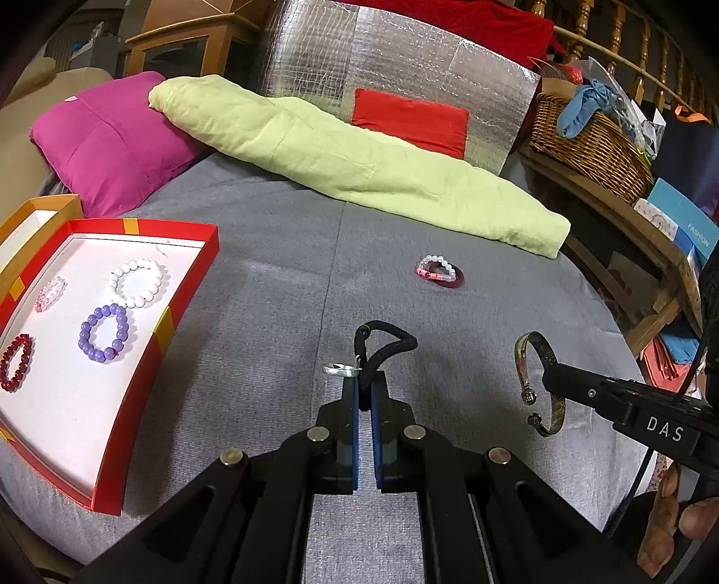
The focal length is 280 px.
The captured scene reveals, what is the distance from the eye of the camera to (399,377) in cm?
20.6

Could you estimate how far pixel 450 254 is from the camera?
0.375 metres

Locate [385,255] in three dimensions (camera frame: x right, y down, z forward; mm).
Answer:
(32, -64, 328)

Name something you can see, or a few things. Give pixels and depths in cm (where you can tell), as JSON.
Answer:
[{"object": "lime-green folded quilt", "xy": [351, 157], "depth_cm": 38.3}, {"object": "orange-edged tray", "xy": [27, 216]}, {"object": "red cushion", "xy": [409, 119], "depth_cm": 74.7}, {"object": "small silver charm", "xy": [342, 369]}, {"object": "maroon ring", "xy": [441, 273]}, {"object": "wicker basket", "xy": [589, 139]}]

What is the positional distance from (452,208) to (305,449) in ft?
1.561

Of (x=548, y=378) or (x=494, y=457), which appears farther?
(x=548, y=378)

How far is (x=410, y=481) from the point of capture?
0.066m

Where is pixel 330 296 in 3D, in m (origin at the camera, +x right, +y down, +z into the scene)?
(-0.026, -0.012, 0.255)

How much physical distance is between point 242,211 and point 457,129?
2.689 feet

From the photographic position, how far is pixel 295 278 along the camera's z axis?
26.1 centimetres

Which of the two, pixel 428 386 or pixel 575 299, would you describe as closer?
pixel 428 386

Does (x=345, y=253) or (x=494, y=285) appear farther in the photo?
(x=494, y=285)

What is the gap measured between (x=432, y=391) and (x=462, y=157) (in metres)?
0.899

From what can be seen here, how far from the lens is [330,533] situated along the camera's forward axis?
0.117m

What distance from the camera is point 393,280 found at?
0.296 metres

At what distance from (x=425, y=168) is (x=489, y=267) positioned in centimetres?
21.0

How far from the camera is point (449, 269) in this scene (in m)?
0.328

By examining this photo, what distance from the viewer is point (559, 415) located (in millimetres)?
128
